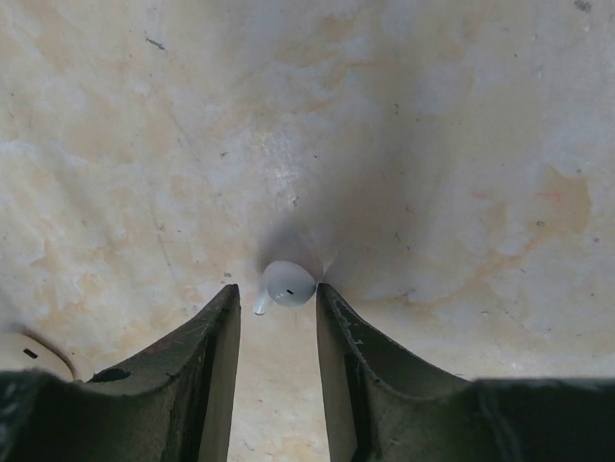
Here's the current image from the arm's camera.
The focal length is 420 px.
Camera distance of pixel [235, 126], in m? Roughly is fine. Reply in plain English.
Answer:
I'd estimate 0.13 m.
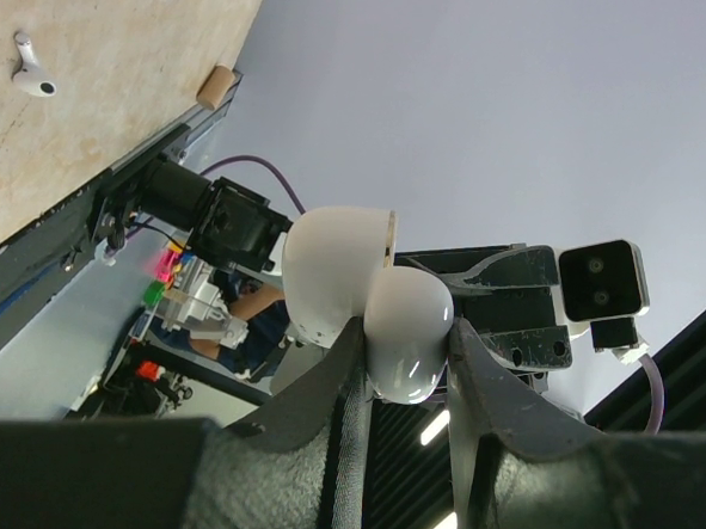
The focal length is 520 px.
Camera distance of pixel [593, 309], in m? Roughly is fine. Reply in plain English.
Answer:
I'd estimate 0.27 m.
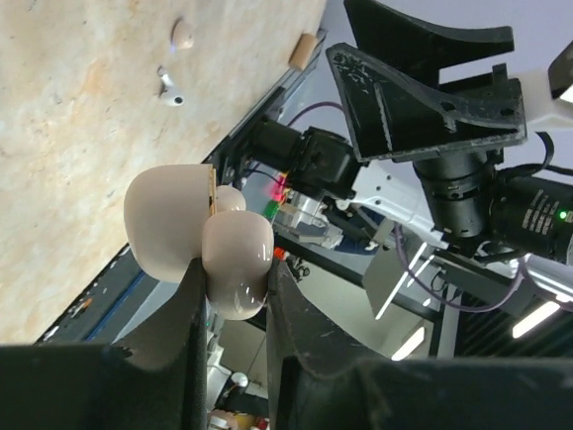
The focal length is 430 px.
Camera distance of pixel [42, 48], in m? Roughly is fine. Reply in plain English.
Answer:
I'd estimate 0.18 m.
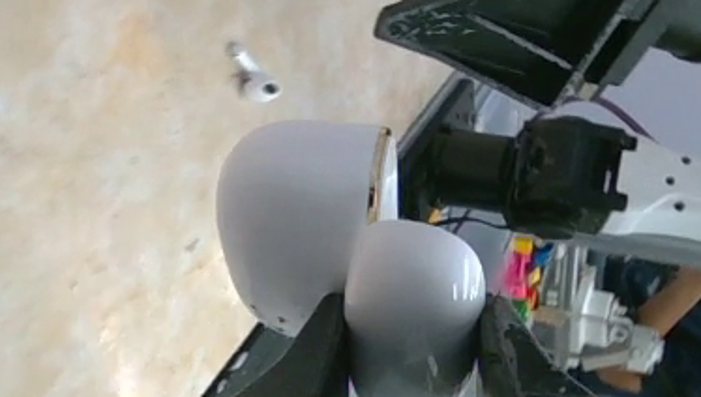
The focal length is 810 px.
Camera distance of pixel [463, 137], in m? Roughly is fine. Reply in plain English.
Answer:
I'd estimate 0.63 m.
